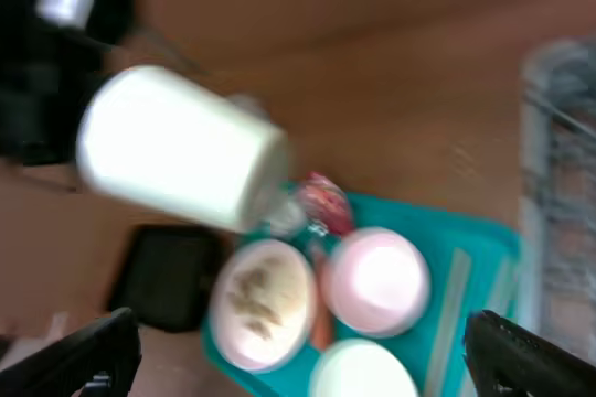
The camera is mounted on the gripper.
If the goal is to get the dish rack @ <588, 299> nearer the photo's vertical midline, should I tap its right or left side?
right
Suppose the planner flips the frame vertically. Which side, right or left, holds the dish rack @ <588, 299>?
right
